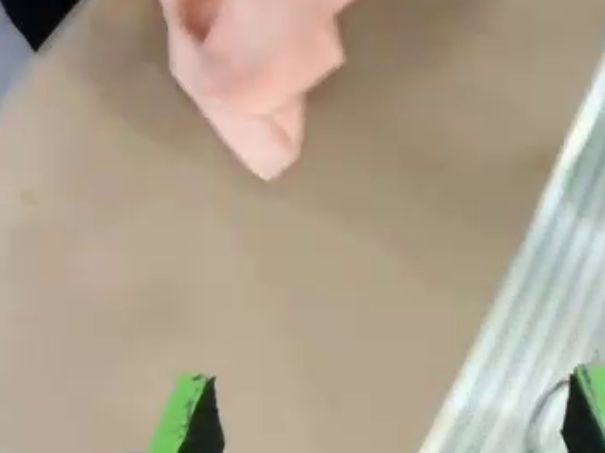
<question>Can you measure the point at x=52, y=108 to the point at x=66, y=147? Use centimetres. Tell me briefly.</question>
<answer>Around 5.5 cm, point to point.</answer>
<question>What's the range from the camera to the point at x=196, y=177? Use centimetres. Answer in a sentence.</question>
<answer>It's 66.1 cm away.</answer>
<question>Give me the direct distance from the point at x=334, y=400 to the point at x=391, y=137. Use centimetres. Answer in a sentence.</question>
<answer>I get 28.8 cm.</answer>
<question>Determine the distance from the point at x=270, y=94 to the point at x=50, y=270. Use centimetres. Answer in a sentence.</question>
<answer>I get 30.0 cm.</answer>
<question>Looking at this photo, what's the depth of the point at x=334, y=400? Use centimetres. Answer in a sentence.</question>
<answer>That's 60.6 cm.</answer>
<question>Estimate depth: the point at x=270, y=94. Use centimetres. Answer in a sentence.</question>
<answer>The depth is 65.6 cm.</answer>
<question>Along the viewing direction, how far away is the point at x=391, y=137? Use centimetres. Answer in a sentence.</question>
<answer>That's 67.9 cm.</answer>
